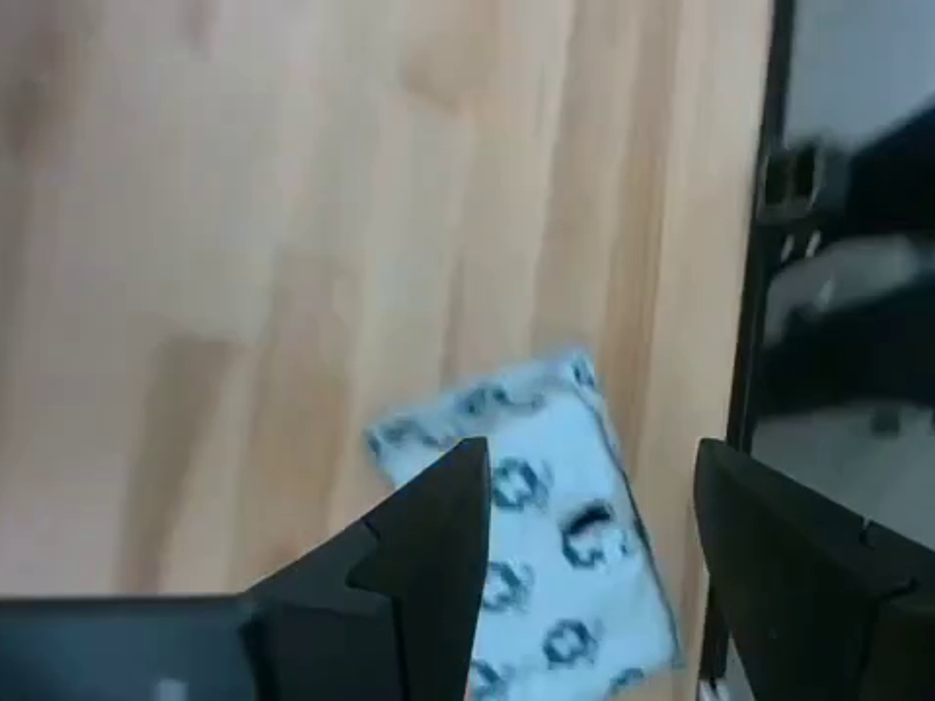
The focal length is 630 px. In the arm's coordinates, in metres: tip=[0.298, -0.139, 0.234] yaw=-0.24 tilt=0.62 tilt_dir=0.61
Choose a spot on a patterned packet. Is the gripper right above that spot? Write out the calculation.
Patterned packet: pixel (526, 522)
Where the gripper would land: (353, 437)
Gap right in the image: about 0.085 m
Gap up in the image: about -0.045 m
Image right, in the arm's axes = (cos(yaw), sin(yaw)) = (cos(-0.24), sin(-0.24)) = (0.971, -0.238)
Image up, in the arm's axes = (-sin(yaw), cos(yaw)) = (0.238, 0.971)
Move = gap right * image right + gap up * image up = 0.085 * (0.971, -0.238) + (-0.045) * (0.238, 0.971) = (0.072, -0.064) m
New position = tip + move = (0.298, -0.139) + (0.072, -0.064) = (0.370, -0.203) m
Length of the move = sqrt(0.072^2 + (-0.064)^2) = 0.096 m
Lined up (within 0.02 m)? 0.096 >= 0.02, so no
